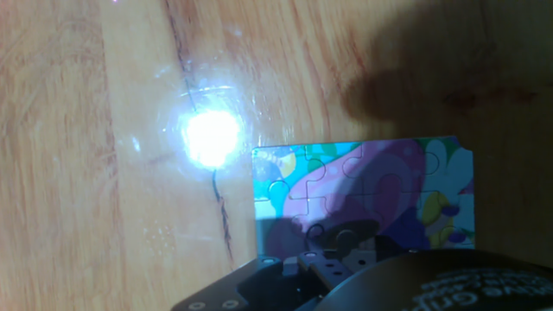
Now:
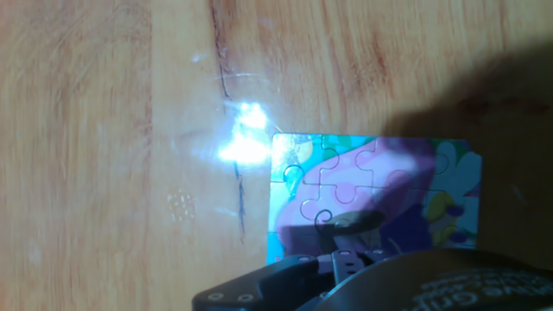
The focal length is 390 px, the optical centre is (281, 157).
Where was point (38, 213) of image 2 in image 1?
out of view
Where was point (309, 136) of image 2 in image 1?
[291, 148]
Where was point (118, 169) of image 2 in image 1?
[84, 205]
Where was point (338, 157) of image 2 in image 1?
[324, 167]
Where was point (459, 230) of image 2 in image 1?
[456, 229]
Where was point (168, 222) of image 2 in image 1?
[147, 257]
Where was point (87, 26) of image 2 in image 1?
[28, 48]
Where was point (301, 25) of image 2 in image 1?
[271, 28]
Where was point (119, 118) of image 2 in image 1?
[78, 149]
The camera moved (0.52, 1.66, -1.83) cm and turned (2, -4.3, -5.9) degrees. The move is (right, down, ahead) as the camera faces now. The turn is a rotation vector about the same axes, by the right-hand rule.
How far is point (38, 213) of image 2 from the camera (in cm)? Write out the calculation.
Same point in image 1: out of view, so can't triangulate
Depth ≈ 24.9 cm
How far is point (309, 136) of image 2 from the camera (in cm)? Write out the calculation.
Same point in image 1: (291, 148)
Lens distortion: small
With the camera's turn undone = (291, 148) rotated by (-2, 4.3, 5.9) degrees = (321, 164)
Shift in y = 164 - 136 = 28 px
Pixels from centre = 164 - 157 = 7 px
Depth = (focal length × move down - pixels from centre × move ahead) / shift = (390 × 1.66 - 7 × (-1.83)) / 28 = (647.4 - (-12.81)) / 28 = 660.21 / 28 = 23.6 cm
